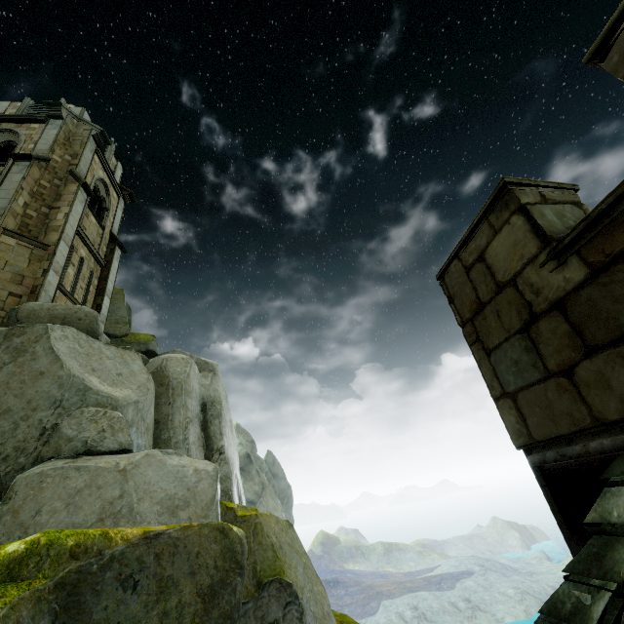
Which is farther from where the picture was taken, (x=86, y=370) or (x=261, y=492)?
(x=261, y=492)

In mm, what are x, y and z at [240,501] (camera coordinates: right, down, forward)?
(-3558, 9416, 15492)

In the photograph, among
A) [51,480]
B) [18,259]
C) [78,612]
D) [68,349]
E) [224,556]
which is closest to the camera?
[78,612]

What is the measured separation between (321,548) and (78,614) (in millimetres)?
83726

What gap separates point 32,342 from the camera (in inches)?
348

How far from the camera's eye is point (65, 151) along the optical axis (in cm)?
1633

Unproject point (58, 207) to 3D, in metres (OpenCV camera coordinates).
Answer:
(-11.75, -4.87, 14.49)

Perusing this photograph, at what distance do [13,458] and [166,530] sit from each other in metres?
6.79

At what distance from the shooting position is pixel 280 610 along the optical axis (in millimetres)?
9227

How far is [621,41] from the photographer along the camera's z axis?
1.76 m

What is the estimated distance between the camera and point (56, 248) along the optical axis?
43.1 feet

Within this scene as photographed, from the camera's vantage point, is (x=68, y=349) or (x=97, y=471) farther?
(x=68, y=349)

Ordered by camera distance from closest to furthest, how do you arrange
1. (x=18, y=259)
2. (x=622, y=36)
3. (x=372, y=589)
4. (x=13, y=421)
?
(x=622, y=36)
(x=13, y=421)
(x=18, y=259)
(x=372, y=589)

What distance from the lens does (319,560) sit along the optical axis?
66.4m

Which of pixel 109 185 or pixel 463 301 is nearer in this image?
pixel 463 301

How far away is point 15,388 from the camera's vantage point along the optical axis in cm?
802

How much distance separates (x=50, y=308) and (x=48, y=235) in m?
4.74

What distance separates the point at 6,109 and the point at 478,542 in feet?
350

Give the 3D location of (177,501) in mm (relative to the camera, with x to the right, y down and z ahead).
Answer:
(-2986, 4224, 6949)

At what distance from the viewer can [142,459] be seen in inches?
292

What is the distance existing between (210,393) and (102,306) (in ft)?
24.2

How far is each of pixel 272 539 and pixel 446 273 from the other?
440 inches

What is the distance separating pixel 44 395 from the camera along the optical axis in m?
8.02
